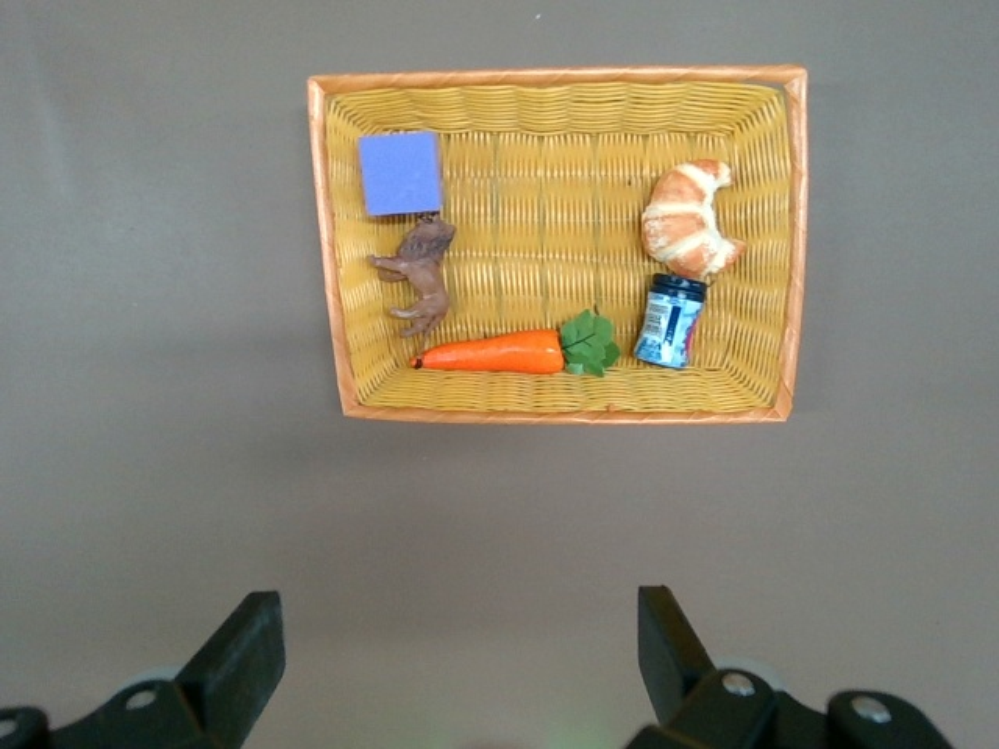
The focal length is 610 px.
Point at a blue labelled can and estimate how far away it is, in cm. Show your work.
Location: (675, 303)
Edges: (659, 363), (680, 279)
Apparent span = sqrt((680 - 659)^2 + (363 - 279)^2) = 87 px
Physical span ≈ 7.5 cm
Depth = focal length * physical span / apparent span = 610 * 7.5 / 87 = 52.6 cm
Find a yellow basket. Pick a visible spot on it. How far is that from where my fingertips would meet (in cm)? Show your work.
Where the fingertips would meet: at (463, 596), depth ≈ 16.4 cm
Yellow basket: at (553, 155), depth ≈ 53.6 cm
Ahead = object depth - fingertip depth = 53.6 - 16.4 = 37.2 cm
Right of the fingertips ≈ 5.6 cm
Down from the fingertips ≈ -25.7 cm
Total distance = sqrt(ahead^2 + right^2 + down^2) = sqrt(37.2^2 + 5.6^2 + (-25.7)^2) = 45.6 cm
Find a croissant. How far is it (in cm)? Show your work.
Location: (681, 234)
Edges: (678, 166), (701, 277)
Apparent span = sqrt((701 - 678)^2 + (277 - 166)^2) = 113 px
Physical span ≈ 9.5 cm
Depth = focal length * physical span / apparent span = 610 * 9.5 / 113 = 51.3 cm
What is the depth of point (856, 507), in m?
0.593
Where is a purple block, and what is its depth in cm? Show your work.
Location: (400, 164)
Edges: (397, 135), (403, 212)
Apparent span = sqrt((403 - 397)^2 + (212 - 135)^2) = 77 px
Physical span ≈ 5.9 cm
Depth = focal length * physical span / apparent span = 610 * 5.9 / 77 = 46.7 cm
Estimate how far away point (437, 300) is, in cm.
54.4
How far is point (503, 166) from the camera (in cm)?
53.9
